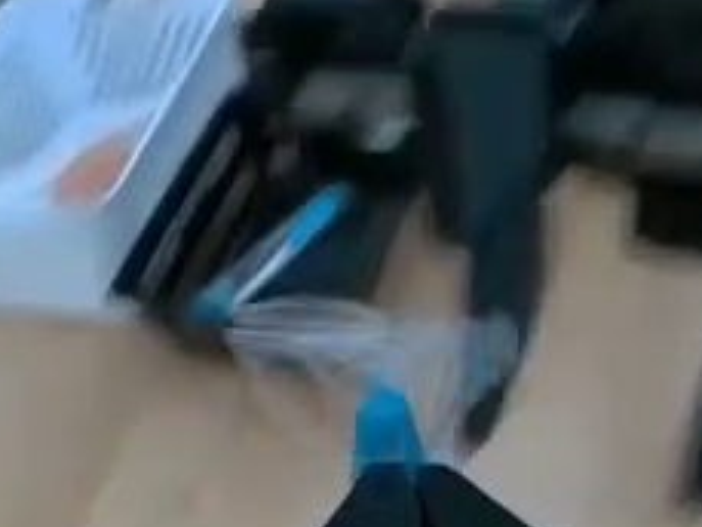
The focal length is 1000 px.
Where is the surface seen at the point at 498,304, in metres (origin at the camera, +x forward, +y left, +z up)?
(0.167, -0.024, -0.007)

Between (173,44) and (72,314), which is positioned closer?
(72,314)

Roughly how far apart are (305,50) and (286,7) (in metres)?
0.013

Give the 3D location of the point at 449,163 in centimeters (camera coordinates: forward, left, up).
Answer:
(19.1, -1.8, 1.9)

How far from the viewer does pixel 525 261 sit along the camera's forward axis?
0.182 metres

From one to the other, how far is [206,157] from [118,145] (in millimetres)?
98

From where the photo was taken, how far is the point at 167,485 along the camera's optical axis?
1.405ft

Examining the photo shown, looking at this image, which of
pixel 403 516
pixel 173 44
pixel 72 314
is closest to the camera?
pixel 403 516

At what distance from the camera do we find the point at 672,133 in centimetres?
19.8

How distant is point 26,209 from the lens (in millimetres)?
439

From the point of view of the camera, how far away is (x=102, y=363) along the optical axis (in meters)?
0.486

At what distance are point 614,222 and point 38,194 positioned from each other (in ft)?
0.998

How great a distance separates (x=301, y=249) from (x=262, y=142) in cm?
10.1

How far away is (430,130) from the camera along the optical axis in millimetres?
200

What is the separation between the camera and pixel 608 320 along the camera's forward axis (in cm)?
44.6

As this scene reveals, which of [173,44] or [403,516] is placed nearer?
[403,516]

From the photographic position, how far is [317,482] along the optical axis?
1.359 ft

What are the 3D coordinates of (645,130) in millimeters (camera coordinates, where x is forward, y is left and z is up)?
(200, -58, 26)

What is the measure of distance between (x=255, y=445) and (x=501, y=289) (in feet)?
0.933

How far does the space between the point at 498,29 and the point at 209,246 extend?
332mm

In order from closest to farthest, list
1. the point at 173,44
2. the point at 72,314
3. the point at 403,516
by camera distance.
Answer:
the point at 403,516, the point at 72,314, the point at 173,44

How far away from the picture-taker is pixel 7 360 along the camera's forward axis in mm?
501
